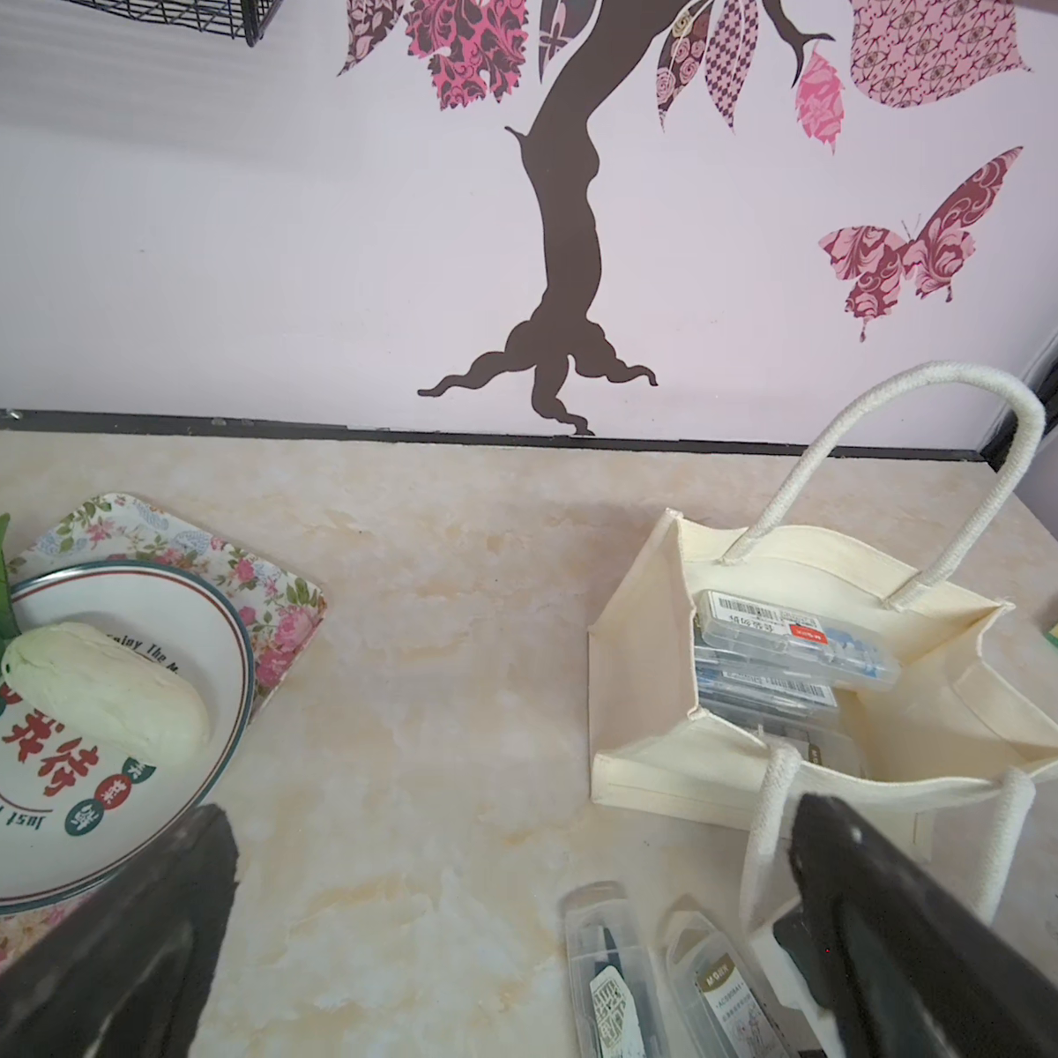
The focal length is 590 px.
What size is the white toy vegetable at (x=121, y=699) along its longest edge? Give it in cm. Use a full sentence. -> From one end to the other, the white toy vegetable at (x=121, y=699) is roughly 12.5 centimetres.
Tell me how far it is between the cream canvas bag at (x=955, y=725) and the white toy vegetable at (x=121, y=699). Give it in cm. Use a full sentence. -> The distance of the cream canvas bag at (x=955, y=725) from the white toy vegetable at (x=121, y=699) is about 48.1 centimetres.
